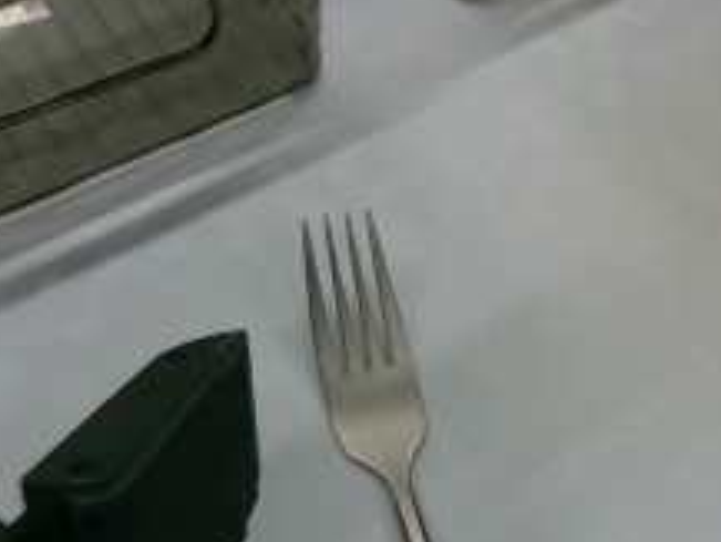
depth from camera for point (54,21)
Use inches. In camera coordinates, point (54,21) has a depth of 6.7 inches.
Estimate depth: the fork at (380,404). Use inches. Looking through the camera, the fork at (380,404) is about 7.2 inches away.
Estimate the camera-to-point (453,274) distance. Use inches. The estimated depth of point (453,274) from the camera is 7.9 inches.
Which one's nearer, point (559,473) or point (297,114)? Measured from the camera, the closer of point (559,473) and point (297,114) is point (559,473).
